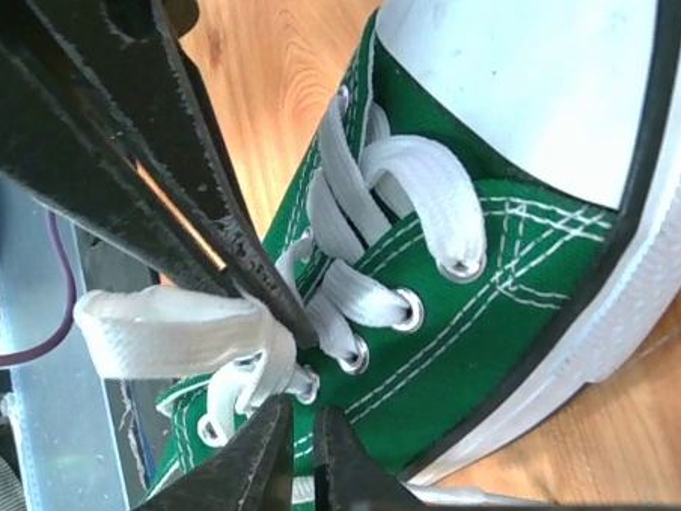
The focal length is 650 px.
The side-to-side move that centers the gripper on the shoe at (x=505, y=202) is 39 millimetres right.
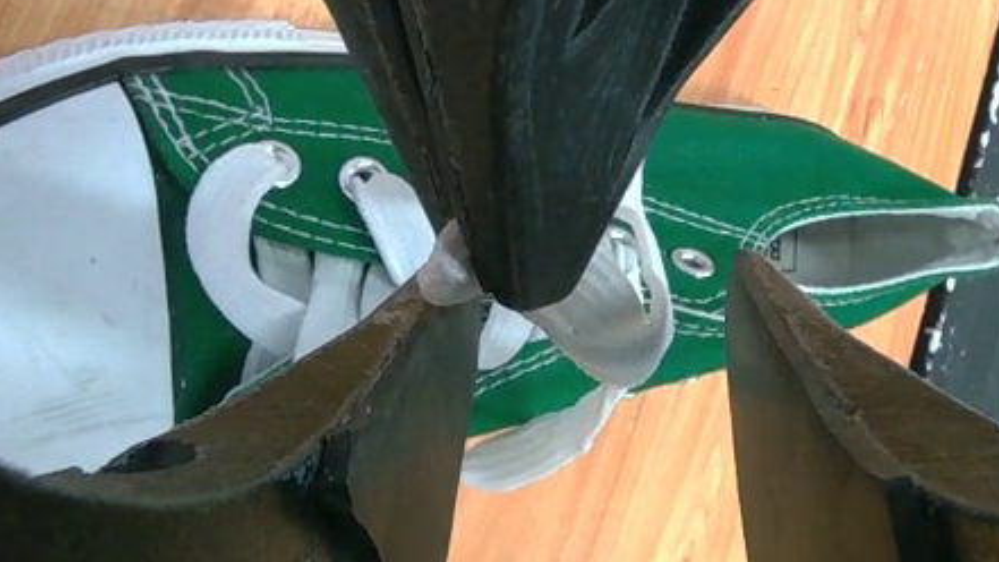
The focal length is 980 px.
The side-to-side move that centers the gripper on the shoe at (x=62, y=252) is 85 millimetres left.
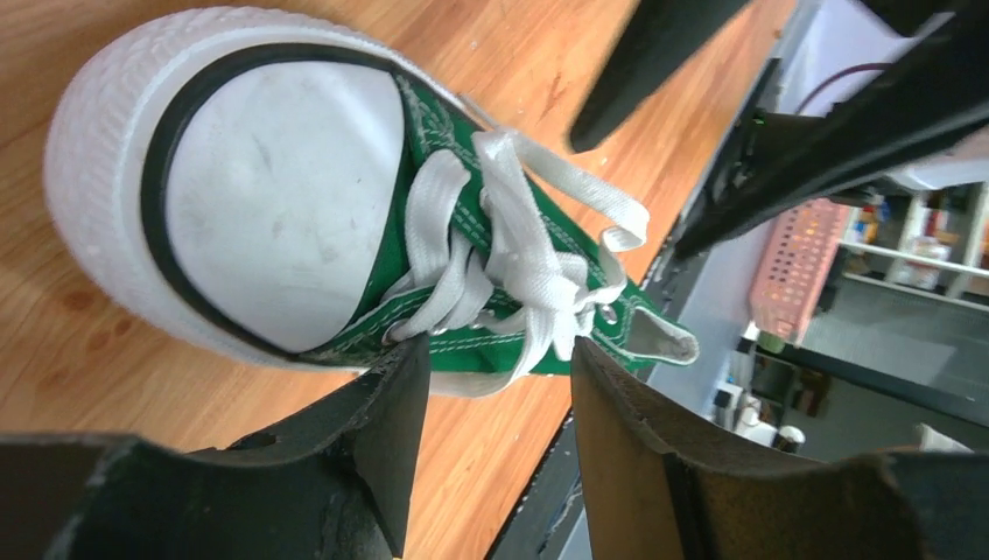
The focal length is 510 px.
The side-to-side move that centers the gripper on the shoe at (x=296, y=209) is 40 millimetres left.
